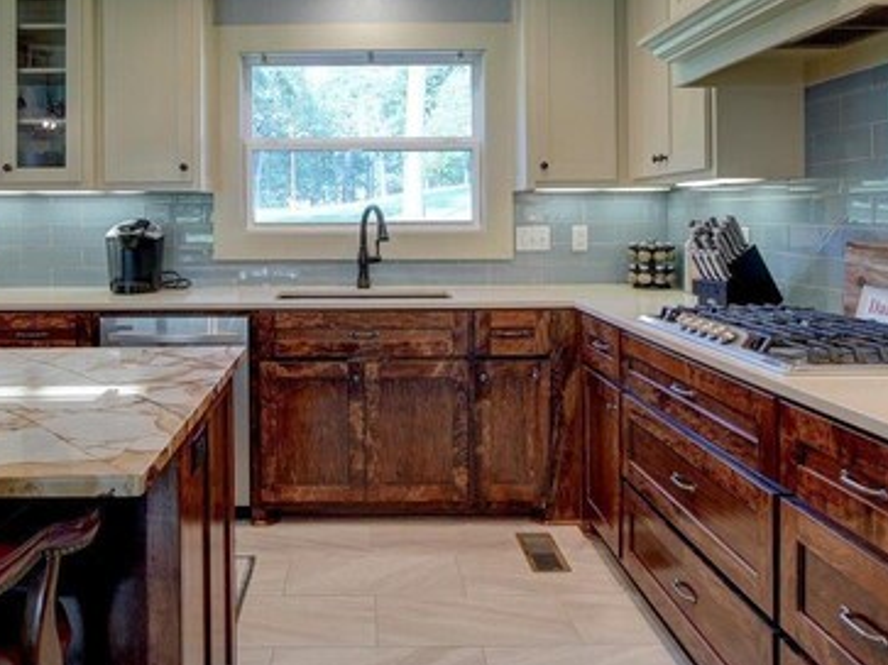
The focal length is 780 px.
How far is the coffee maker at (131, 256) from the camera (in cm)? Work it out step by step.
Edges: (135, 218), (135, 294)
Actual size ≈ 33.2 cm
Size in pixels = 294 - 218 = 76 px
Depth = focal length × actual size / size in pixels = 780 × 33.2 / 76 = 340.7 cm
